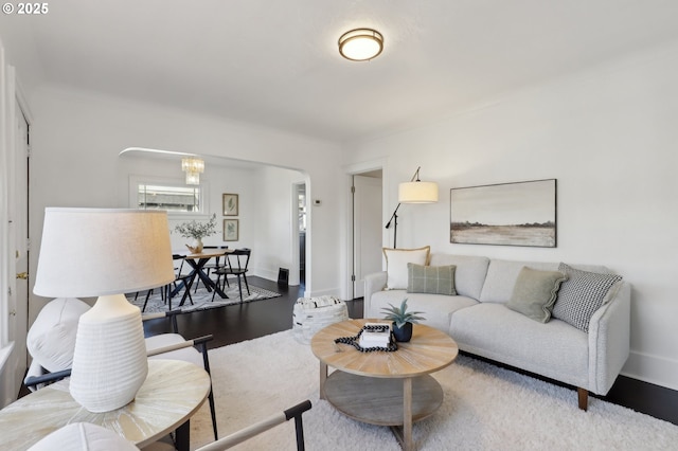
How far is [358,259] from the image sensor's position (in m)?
5.38

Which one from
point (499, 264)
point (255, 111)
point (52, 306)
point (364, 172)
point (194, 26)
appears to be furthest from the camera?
point (364, 172)

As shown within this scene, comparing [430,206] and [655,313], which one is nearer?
[655,313]

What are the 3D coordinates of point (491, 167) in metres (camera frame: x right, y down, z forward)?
(1.68, -0.64, 3.49)

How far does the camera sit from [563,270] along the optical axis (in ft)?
8.87

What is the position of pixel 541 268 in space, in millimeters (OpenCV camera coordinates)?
(1863, 394, 2906)

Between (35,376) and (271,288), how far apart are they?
4.67 meters

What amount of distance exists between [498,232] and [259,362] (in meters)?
2.74

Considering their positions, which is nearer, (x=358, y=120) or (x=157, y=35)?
(x=157, y=35)

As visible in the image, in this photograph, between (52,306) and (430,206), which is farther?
(430,206)

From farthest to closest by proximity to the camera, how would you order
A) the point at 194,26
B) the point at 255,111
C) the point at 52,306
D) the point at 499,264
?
1. the point at 255,111
2. the point at 499,264
3. the point at 194,26
4. the point at 52,306

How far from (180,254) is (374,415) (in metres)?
4.17

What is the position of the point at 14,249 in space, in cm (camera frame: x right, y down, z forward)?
(-200, 15, 195)

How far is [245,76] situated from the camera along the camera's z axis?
2861mm

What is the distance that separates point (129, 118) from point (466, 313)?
3930mm

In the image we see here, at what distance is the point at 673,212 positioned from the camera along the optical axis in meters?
2.41

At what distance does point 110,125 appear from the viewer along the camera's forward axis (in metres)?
3.33

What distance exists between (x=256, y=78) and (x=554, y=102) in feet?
9.21

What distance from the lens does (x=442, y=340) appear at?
217 centimetres

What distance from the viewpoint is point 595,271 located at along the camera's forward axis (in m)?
2.65

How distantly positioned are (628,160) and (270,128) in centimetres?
387

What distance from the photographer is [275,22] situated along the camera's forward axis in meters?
2.09

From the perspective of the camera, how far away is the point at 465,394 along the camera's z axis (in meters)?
2.27
